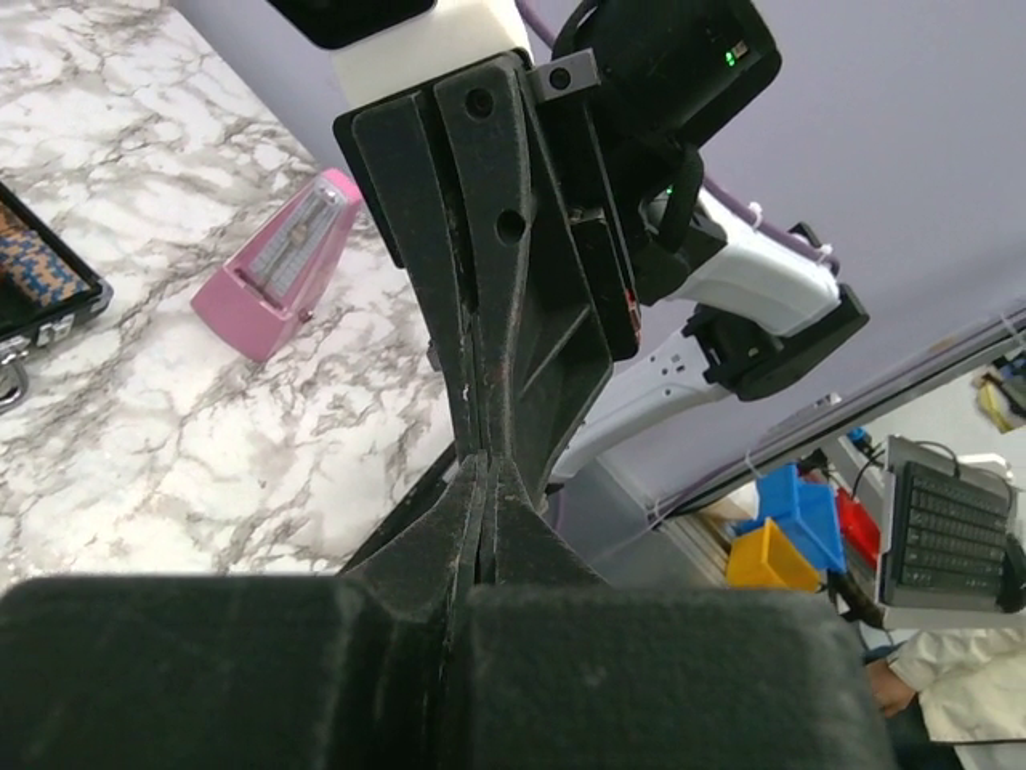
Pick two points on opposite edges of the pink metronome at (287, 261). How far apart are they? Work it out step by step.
Real size ≈ 9.0 cm
Edge pixels: (257, 231), (321, 294)
Apparent size = √((321 - 257)² + (294 - 231)²) = 90 px
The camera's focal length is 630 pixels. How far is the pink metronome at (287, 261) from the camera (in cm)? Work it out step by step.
Depth = focal length × real size / apparent size = 630 × 9.0 / 90 = 63.0 cm
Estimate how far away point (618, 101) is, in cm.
23.8
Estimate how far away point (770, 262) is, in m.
0.384
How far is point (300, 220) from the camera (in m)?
0.569
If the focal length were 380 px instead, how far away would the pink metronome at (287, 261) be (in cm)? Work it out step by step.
Depth = focal length × real size / apparent size = 380 × 9.0 / 90 = 38.0 cm
